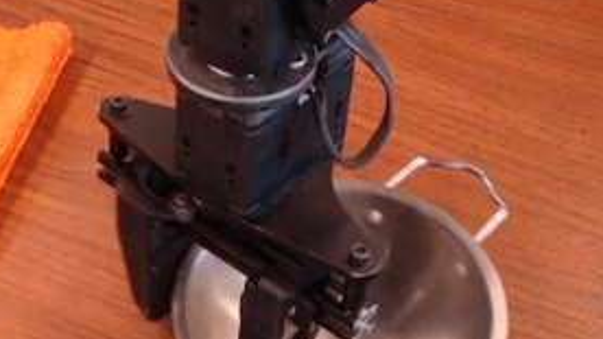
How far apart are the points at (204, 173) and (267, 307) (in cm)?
4.1
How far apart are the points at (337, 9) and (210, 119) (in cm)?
4.5
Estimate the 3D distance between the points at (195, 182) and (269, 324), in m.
0.045
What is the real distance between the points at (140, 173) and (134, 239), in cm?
2.0
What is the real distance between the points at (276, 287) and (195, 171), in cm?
3.9
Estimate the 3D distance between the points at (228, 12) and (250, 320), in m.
0.096
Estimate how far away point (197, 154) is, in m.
0.363
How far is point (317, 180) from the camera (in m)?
0.378
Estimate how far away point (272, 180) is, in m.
0.365
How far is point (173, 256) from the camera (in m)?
0.414
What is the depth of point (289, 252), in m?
0.370
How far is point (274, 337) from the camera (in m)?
0.372
